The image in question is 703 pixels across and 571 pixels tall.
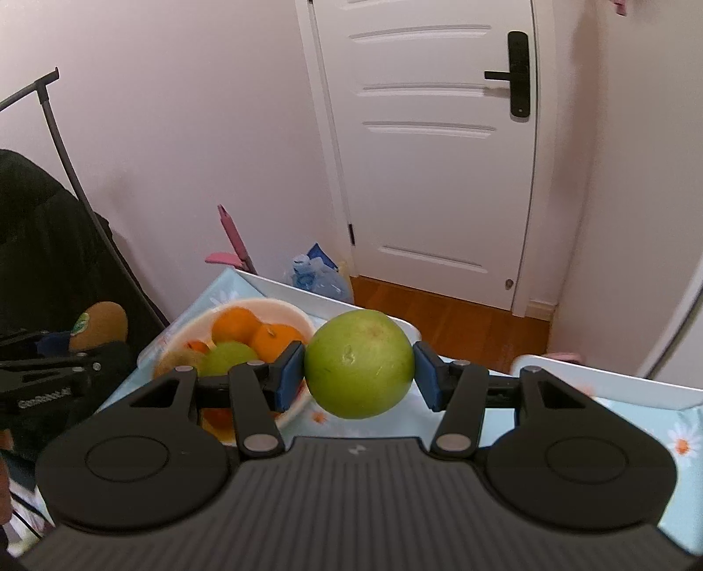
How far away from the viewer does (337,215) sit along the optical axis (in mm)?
1503

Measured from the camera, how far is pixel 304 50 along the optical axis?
1.059 meters

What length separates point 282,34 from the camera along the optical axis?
946 millimetres

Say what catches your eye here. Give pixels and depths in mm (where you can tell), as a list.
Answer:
- green apple (359, 363): 120 mm
- green fruit (229, 357)
- bowl (290, 314): 378 mm

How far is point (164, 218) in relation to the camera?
0.785 m

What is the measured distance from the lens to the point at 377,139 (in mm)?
1187

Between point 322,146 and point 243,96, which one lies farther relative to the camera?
point 322,146

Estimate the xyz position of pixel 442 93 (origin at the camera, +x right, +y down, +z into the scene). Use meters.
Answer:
(0.293, -0.589, 0.957)

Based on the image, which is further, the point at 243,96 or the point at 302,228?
the point at 302,228

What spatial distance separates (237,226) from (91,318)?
0.899 m

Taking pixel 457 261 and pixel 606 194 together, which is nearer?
pixel 606 194

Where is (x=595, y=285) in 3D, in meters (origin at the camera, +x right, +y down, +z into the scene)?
(0.580, 0.039, 0.635)

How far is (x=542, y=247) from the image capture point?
109.1 cm

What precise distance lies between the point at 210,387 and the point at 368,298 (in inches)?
58.92

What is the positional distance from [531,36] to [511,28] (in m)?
0.066

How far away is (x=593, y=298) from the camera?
631mm

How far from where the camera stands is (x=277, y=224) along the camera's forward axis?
119.7 centimetres

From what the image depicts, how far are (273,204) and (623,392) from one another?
3.759 ft
